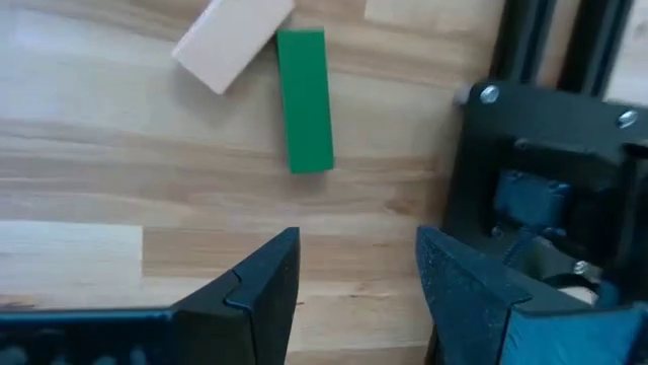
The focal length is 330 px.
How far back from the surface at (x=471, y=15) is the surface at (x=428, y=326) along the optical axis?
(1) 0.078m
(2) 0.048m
(2) 0.048m
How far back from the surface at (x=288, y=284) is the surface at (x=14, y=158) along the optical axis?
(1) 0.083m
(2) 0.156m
(1) 0.083m
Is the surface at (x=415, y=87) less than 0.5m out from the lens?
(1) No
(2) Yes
(2) Yes
